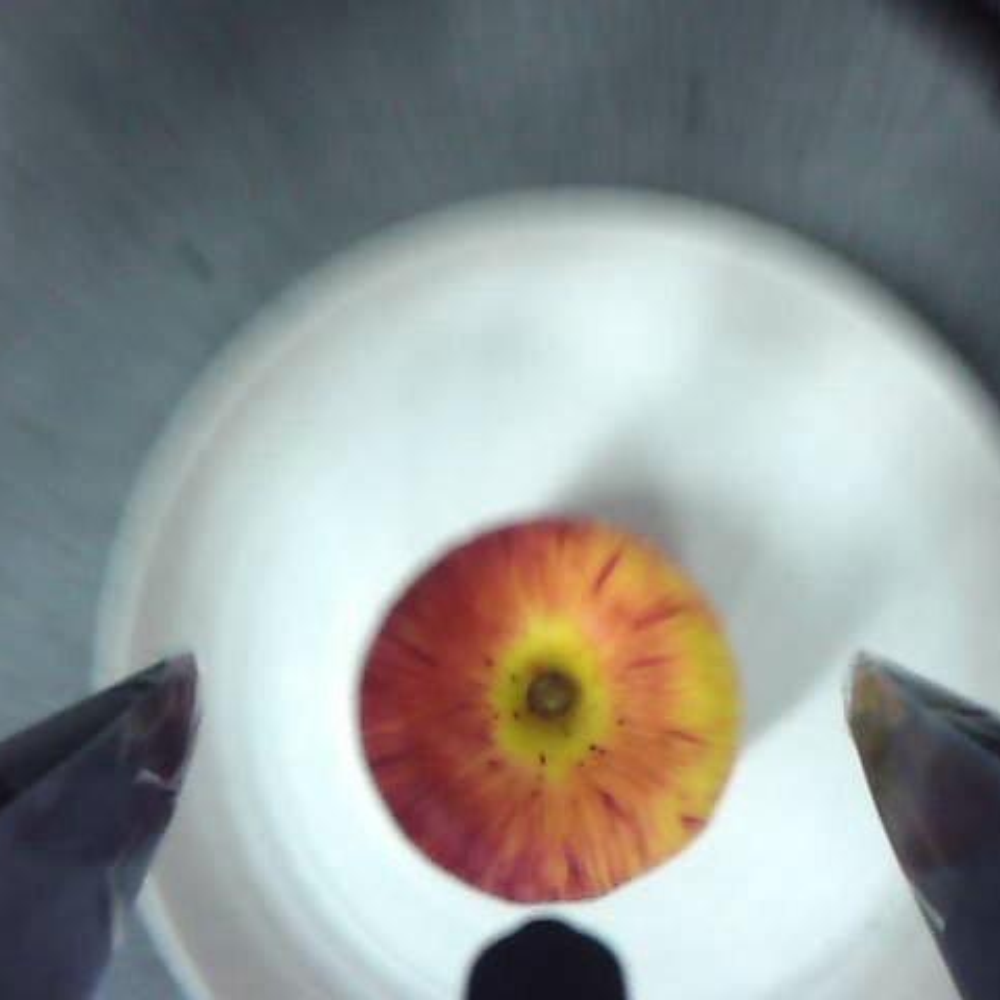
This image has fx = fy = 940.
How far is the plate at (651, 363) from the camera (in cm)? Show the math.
True span ≈ 17.0 cm
Edge pixels: (595, 190), (595, 934)
Span in the image = 934 − 190 = 744 px
Distance from the camera = focal length × true span ÷ span in the image = 940 × 17.0 ÷ 744 = 21.5 cm
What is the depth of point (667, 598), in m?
0.15
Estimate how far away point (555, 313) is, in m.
0.20
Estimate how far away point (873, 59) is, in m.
0.21
